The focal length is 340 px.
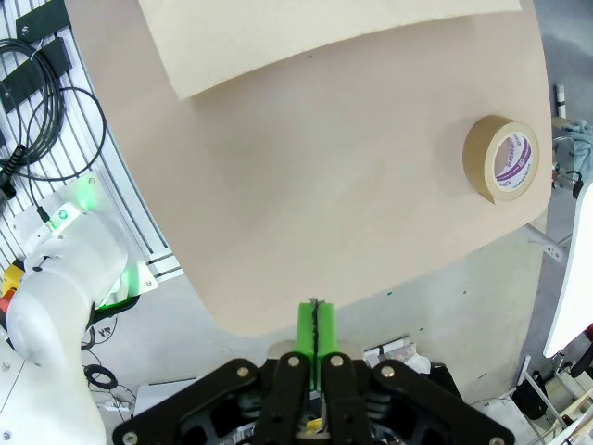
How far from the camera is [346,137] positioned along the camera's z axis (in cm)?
36.8

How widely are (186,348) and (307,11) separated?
6.132 ft

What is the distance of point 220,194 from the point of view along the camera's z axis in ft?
1.220

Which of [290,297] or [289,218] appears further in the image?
[290,297]

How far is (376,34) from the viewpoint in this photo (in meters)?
0.319

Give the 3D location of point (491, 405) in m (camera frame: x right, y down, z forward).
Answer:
(2.049, 1.840, 2.690)

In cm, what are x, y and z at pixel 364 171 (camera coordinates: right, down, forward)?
(8.3, -7.0, 39.0)

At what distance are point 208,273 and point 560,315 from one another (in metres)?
0.876

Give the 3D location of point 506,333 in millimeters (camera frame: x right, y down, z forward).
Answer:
(1691, 829, 2193)

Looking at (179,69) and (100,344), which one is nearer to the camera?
(179,69)

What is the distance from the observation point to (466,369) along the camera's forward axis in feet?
7.496

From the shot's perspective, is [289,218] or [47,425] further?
[289,218]

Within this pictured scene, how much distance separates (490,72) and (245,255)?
0.410m

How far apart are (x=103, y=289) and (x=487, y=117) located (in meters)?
0.609

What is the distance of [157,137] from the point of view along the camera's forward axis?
13.04 inches

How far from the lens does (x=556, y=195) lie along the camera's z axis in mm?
1644

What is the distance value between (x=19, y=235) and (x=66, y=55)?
0.344 m

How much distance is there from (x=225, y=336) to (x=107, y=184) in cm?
144.4

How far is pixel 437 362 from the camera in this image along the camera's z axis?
213.6 cm

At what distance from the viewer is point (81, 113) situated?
423mm

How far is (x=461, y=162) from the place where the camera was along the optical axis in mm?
405

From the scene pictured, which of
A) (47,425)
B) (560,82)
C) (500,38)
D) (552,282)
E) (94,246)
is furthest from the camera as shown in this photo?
(552,282)

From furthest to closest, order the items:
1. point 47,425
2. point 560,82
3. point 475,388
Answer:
point 475,388
point 560,82
point 47,425
